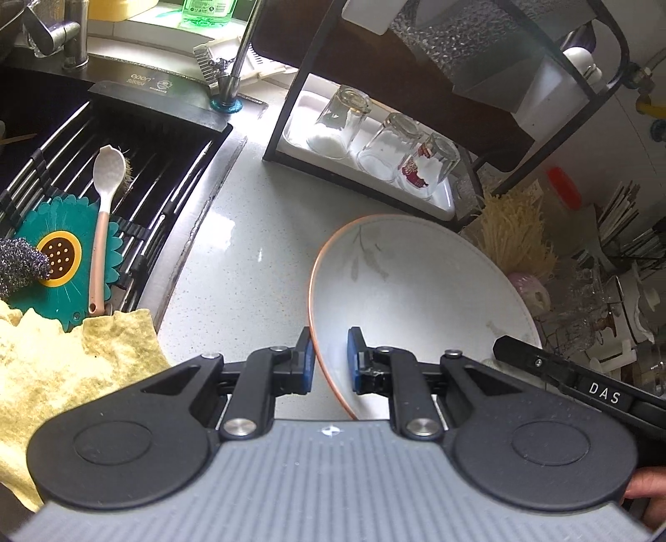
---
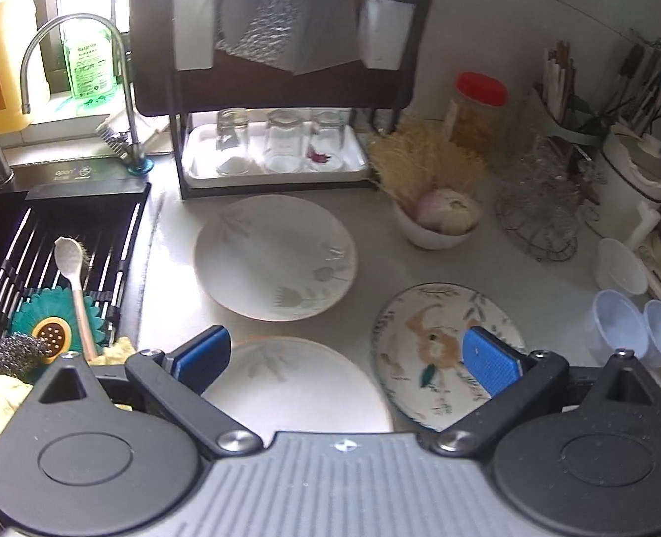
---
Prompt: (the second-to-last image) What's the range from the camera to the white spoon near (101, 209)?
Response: 28.6 centimetres

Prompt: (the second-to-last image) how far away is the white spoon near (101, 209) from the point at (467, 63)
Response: 42.4 centimetres

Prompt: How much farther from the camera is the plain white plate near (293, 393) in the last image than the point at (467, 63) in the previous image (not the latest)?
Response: 10.8 centimetres

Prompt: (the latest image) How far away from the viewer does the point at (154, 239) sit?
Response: 43.9 centimetres

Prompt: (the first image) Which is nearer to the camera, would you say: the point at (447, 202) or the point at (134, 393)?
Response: The point at (134, 393)

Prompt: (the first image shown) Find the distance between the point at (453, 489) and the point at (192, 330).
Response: 23.4 centimetres

